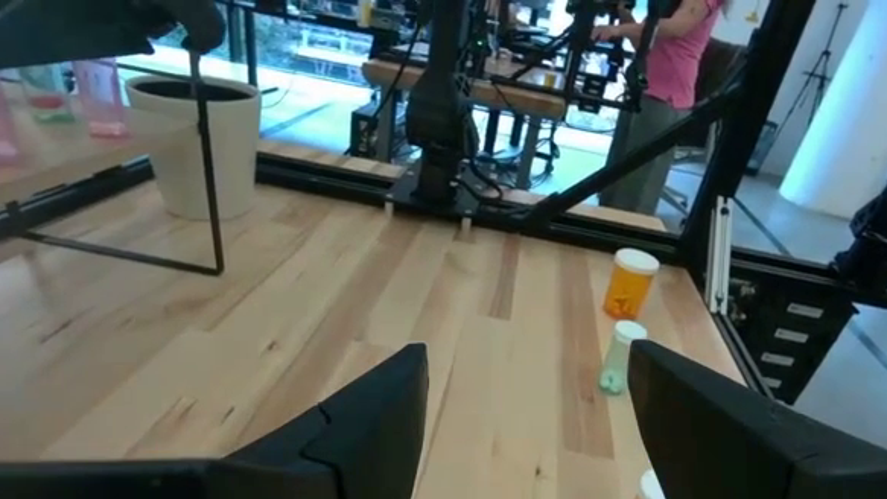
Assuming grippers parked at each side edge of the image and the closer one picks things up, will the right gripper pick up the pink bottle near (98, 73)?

no

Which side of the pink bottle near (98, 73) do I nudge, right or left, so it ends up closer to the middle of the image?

left

